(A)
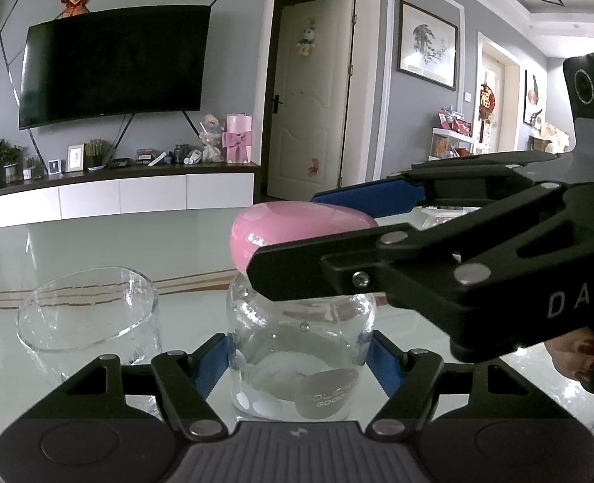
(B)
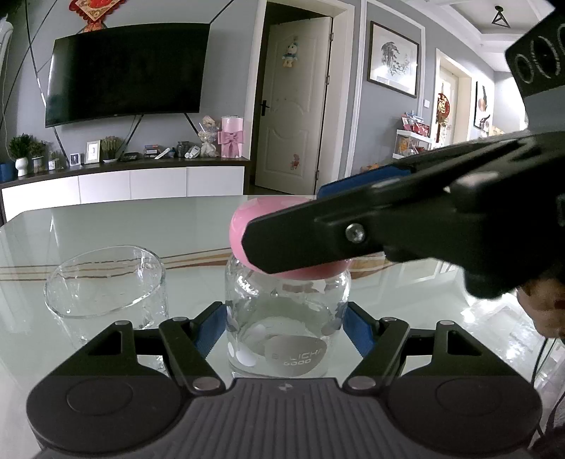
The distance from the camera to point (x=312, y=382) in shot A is 12 centimeters.
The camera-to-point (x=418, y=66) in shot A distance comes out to 186 centimeters.
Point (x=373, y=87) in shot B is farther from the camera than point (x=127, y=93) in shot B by 55 centimeters.
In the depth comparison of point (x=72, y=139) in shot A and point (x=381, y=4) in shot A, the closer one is point (x=72, y=139) in shot A.
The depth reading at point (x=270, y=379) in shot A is 12 centimeters.
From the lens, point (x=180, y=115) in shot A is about 160 centimeters away.
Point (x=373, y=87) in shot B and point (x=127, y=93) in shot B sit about 183 centimeters from each other.
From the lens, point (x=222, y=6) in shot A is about 142 centimeters away.
